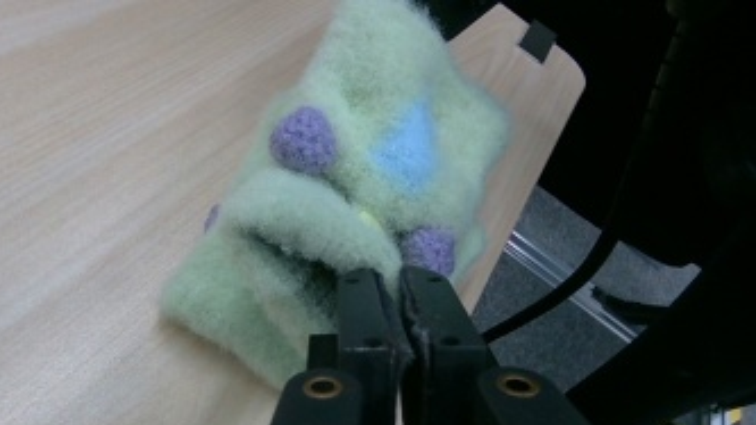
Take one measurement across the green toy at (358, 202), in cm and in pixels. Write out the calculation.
Actual size: about 11.2 cm
Edge pixels: (253, 370), (451, 57)
Apparent size = sqrt((451 - 253)^2 + (370 - 57)^2) = 370 px
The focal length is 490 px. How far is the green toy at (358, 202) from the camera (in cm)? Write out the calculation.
Distance from the camera = focal length * actual size / apparent size = 490 * 11.2 / 370 = 14.8 cm
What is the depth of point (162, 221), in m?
0.16
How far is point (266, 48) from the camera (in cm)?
22.6
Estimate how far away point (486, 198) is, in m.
0.23
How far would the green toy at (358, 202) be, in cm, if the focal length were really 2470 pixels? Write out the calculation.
Distance from the camera = focal length * actual size / apparent size = 2470 * 11.2 / 370 = 74.8 cm
